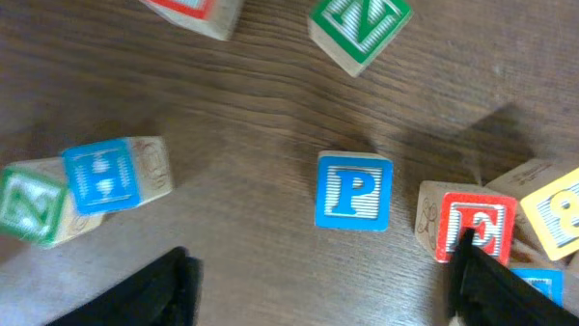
[request] Does the red-lettered block at x=198, y=3 appear to the left or to the right of the yellow block at x=569, y=209 in the frame?
[reply] left
[request] When the yellow block at x=569, y=209 is moved to the red-lettered block at x=198, y=3, is the motion up or down in the image?
[reply] up
[request] Will moving the gripper forward by 2 cm undershoot the yellow block at x=569, y=209 at the fingertips?
[reply] yes
